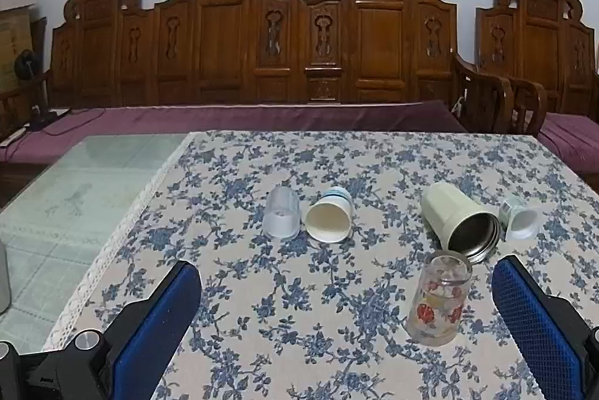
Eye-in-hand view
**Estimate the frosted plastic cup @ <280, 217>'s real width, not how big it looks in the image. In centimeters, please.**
around 5.6 cm

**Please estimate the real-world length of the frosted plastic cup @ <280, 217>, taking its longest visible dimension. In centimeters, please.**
around 8.6 cm

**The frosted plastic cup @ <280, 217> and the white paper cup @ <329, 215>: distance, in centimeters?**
around 7.5 cm

